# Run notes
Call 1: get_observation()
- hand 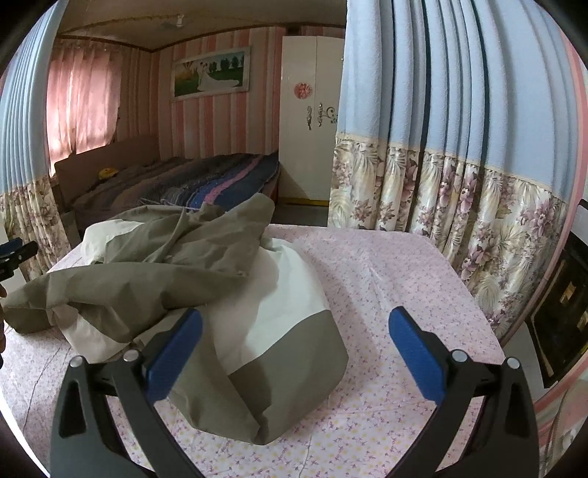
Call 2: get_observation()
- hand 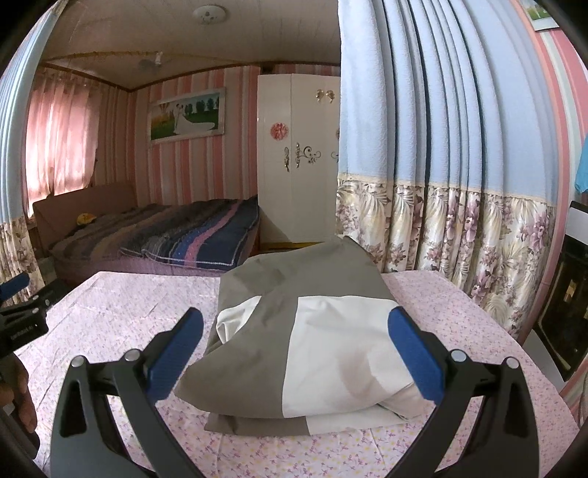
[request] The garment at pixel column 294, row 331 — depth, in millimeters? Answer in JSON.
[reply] {"estimate_mm": 225}
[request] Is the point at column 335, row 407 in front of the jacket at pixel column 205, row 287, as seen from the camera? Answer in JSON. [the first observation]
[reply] {"estimate": true}
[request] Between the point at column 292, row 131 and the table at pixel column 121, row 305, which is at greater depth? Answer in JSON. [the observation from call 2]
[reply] {"estimate": "point at column 292, row 131"}
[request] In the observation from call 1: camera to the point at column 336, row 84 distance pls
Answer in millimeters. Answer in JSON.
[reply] {"estimate_mm": 2077}
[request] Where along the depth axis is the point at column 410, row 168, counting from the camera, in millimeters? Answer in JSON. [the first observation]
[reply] {"estimate_mm": 513}
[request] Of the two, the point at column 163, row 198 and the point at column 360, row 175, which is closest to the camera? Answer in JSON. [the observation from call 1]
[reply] {"estimate": "point at column 360, row 175"}
